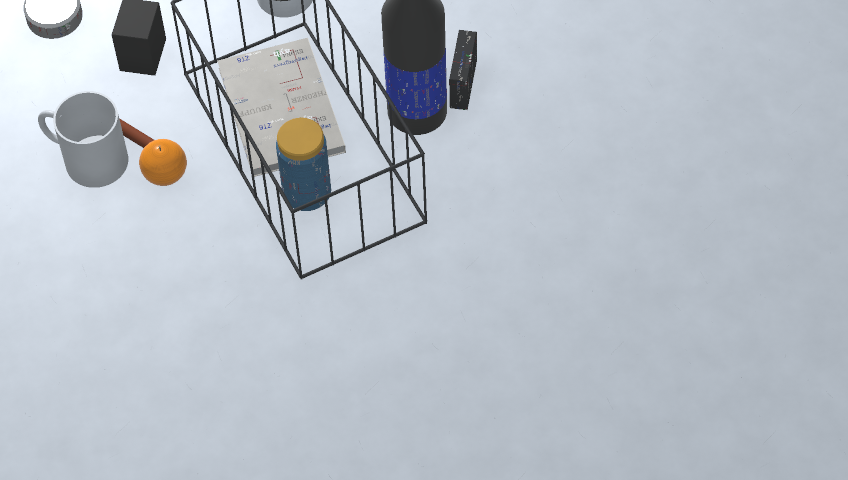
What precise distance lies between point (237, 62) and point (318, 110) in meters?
0.151

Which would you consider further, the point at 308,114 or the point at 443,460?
the point at 308,114

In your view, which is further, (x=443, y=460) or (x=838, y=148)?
(x=838, y=148)

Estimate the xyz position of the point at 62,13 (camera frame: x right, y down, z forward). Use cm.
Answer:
(-54.1, -33.9, 339.3)

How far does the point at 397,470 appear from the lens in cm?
301.8

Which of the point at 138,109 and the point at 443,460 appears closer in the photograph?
the point at 443,460

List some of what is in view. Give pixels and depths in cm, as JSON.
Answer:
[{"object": "book", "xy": [278, 97], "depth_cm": 332.1}, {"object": "box", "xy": [463, 69], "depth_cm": 327.4}]

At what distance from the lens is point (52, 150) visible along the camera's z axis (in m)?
3.304

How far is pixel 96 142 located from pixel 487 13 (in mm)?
638

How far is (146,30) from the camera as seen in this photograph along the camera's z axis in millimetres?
3303

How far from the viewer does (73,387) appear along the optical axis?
3096mm

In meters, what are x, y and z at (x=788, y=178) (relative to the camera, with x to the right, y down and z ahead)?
(0.522, -0.088, 3.249)

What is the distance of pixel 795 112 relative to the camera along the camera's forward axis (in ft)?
10.858

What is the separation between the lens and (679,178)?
3.253 m

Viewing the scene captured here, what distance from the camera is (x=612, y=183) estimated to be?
3251 mm

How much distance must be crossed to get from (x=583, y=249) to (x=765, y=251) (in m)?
0.255

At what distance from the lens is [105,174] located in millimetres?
3247

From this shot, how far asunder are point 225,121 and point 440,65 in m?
0.349
